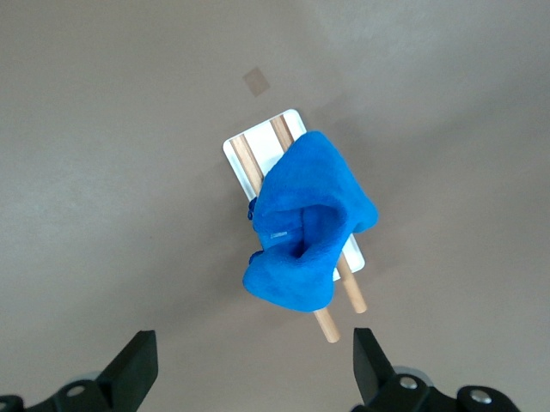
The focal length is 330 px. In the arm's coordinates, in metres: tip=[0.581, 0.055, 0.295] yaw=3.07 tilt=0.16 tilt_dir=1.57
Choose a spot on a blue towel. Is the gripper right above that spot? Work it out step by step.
Blue towel: at (310, 205)
Spot straight below the gripper: (264, 238)
Gap right in the image: about 0.040 m
Gap up in the image: about 0.036 m
Image right, in the arm's axes = (cos(yaw), sin(yaw)) = (cos(3.07), sin(3.07)) = (-0.997, 0.072)
Image up, in the arm's axes = (-sin(yaw), cos(yaw)) = (-0.072, -0.997)
Move = gap right * image right + gap up * image up = 0.040 * (-0.997, 0.072) + 0.036 * (-0.072, -0.997) = (-0.042, -0.033) m
Goal = tip + move = (0.581, 0.055) + (-0.042, -0.033) = (0.539, 0.022) m
Distance to move = sqrt((-0.042)^2 + (-0.033)^2) = 0.053 m
Lined up (within 0.02 m)? 0.053 >= 0.02, so no
